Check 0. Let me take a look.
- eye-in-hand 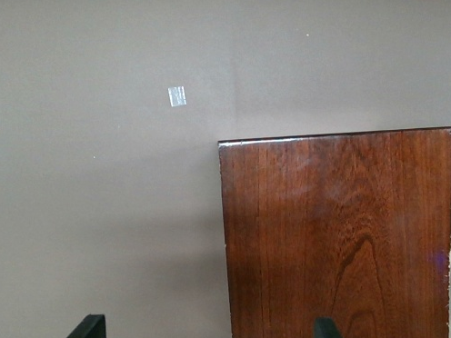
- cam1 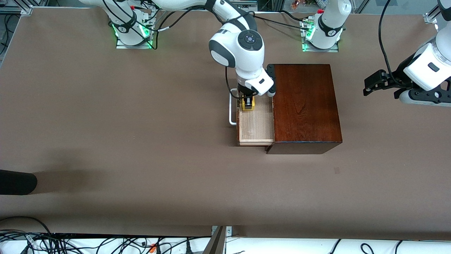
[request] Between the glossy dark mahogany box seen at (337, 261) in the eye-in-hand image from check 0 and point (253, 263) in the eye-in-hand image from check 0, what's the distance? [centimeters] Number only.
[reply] 9.4
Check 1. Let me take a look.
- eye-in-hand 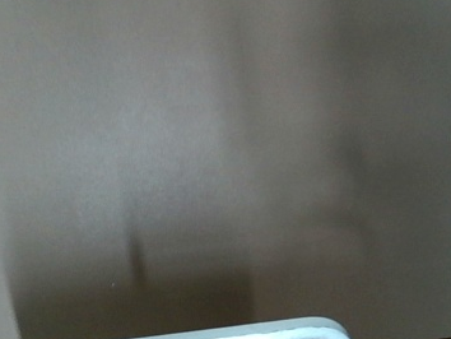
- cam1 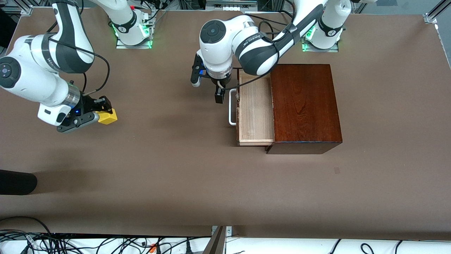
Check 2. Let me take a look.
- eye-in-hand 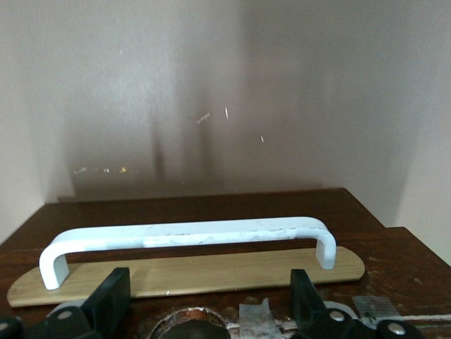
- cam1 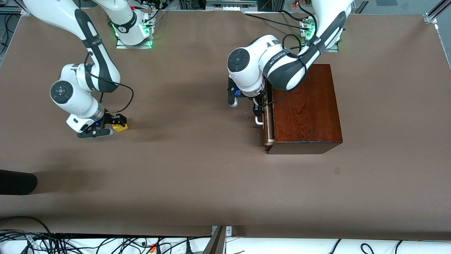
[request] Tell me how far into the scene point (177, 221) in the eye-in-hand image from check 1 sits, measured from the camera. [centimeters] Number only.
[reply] 36.1
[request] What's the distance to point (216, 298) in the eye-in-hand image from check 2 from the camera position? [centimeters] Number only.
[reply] 15.4
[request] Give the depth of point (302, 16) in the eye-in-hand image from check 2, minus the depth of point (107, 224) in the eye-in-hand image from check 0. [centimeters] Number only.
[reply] -33.6
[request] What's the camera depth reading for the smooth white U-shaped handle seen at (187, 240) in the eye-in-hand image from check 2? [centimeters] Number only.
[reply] 14.5
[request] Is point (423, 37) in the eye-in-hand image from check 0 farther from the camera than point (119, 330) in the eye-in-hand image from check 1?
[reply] Yes.
